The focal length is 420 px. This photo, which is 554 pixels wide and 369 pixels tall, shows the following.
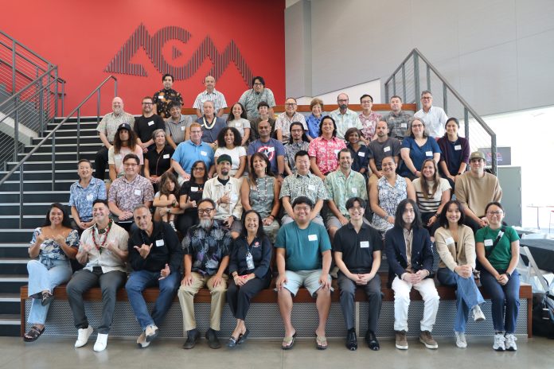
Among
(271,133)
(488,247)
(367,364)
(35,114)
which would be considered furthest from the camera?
(35,114)

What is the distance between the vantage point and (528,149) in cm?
1072

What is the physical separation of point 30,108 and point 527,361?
8068 mm

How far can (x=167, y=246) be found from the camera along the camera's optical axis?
13.0 ft

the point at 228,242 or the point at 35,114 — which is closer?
the point at 228,242

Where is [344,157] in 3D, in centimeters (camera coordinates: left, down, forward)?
(-74, -30, 464)

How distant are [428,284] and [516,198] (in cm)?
710

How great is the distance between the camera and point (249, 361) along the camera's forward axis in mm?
3289

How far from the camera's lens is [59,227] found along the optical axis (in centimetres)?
415

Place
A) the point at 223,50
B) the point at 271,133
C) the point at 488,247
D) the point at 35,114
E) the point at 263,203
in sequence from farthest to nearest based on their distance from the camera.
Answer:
the point at 223,50
the point at 35,114
the point at 271,133
the point at 263,203
the point at 488,247

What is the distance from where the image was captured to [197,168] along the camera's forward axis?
15.6ft

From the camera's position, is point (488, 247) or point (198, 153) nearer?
point (488, 247)

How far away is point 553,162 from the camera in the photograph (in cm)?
1044

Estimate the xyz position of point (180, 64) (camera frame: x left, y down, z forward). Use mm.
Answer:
(2407, -2982, 10531)

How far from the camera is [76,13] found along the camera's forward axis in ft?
30.8

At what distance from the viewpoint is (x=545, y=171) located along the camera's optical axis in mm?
10641

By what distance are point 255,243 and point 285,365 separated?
1.12 metres

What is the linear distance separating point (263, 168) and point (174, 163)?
1.22 metres

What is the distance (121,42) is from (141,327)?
797cm

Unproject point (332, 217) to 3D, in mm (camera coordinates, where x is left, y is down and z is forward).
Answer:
(-593, 354, 4535)

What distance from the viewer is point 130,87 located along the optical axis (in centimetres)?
992

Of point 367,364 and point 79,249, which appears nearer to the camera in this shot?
point 367,364

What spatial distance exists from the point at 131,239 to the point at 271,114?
11.3ft
